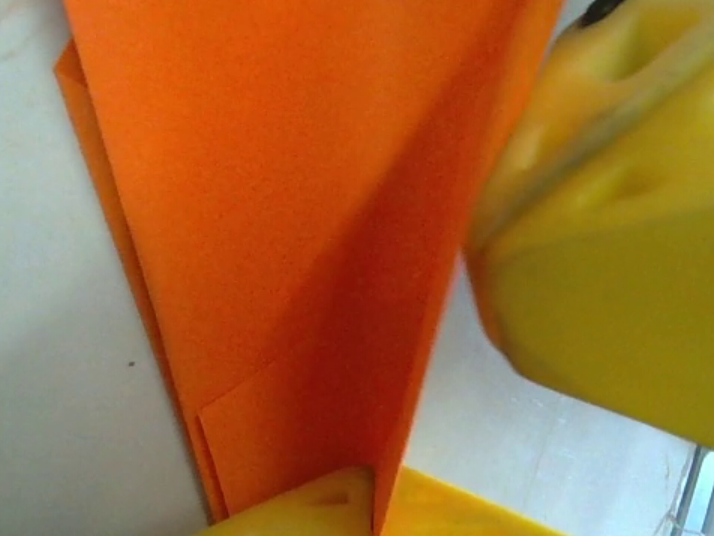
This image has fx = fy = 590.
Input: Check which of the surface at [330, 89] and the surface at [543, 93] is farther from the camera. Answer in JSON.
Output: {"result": "surface at [330, 89]"}
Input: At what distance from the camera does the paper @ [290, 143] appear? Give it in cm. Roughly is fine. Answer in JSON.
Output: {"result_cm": 8}
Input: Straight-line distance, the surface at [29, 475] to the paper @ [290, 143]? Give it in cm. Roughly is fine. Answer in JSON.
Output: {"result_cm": 5}
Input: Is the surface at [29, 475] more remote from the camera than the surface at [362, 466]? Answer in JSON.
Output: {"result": false}
